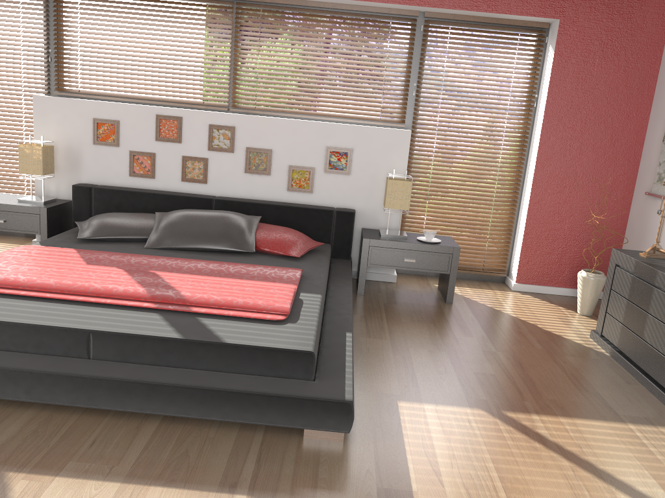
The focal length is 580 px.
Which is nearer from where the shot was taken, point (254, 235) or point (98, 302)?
point (98, 302)

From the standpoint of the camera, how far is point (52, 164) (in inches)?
171

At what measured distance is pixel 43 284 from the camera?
2695 millimetres

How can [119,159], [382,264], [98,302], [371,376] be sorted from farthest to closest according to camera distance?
1. [119,159]
2. [382,264]
3. [371,376]
4. [98,302]

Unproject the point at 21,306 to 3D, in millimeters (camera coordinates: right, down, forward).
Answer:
(-1364, 252, 2527)

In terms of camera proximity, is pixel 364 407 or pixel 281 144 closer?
pixel 364 407

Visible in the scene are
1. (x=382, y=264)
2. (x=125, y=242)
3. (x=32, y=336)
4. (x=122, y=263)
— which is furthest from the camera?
(x=382, y=264)

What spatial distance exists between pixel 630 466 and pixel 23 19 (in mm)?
5095

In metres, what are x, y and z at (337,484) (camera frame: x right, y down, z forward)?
(0.02, 0.82, 2.00)

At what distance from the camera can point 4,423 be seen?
2178 mm

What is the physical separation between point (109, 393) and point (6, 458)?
1.28 ft

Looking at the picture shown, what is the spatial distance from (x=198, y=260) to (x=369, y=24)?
7.84 feet

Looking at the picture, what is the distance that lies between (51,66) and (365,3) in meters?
2.56

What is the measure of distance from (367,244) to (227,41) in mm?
1976

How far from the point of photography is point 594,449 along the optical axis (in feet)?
7.83

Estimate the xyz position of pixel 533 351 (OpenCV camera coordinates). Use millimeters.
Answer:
(1195, 608, 3423)

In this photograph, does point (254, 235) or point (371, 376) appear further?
point (254, 235)

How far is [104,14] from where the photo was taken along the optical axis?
14.8 feet

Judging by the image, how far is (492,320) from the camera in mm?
3909

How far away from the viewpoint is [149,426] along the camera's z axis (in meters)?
2.25

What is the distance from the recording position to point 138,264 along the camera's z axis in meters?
3.23

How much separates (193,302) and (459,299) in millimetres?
2294

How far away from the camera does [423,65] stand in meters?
4.51
